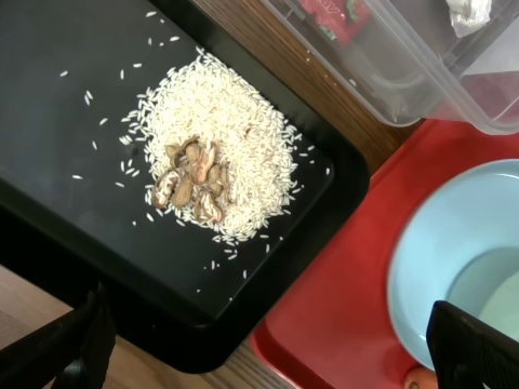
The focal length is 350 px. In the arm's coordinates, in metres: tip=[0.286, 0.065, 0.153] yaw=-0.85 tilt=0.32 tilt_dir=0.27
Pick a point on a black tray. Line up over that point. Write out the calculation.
Black tray: pixel (12, 129)
Spot straight below the gripper: (238, 206)
Error right in the image ~ -0.144 m
Error up in the image ~ 0.051 m
Image right, in the arm's axes = (cos(yaw), sin(yaw)) = (cos(-0.85), sin(-0.85)) = (0.660, -0.751)
Image up, in the arm's axes = (-sin(yaw), cos(yaw)) = (0.751, 0.660)
Move = error right * image right + error up * image up = -0.144 * (0.660, -0.751) + 0.051 * (0.751, 0.660) = (-0.057, 0.142) m
Target = tip + move = (0.286, 0.065) + (-0.057, 0.142) = (0.229, 0.207) m
Distance to move = sqrt((-0.057)**2 + 0.142**2) = 0.153 m
Lined up to begin with (within 0.02 m)? 0.153 >= 0.02, so no
